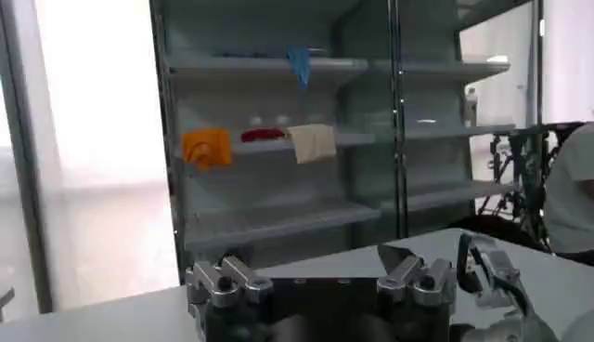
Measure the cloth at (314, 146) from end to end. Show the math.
Physical size ≈ 15.2 cm
Opposite edges: (309, 125), (318, 159)
Size in the image = √((318 − 309)² + (159 − 125)²) = 35 px
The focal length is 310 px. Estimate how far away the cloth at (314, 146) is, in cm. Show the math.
Distance from the camera = focal length × physical size / size in the image = 310 × 15.2 / 35 = 134.6 cm
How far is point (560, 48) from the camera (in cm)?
236.1
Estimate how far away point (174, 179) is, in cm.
105.7
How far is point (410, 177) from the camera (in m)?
1.970
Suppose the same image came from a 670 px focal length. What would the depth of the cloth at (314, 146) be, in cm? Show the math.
Distance from the camera = focal length × physical size / size in the image = 670 × 15.2 / 35 = 291.0 cm
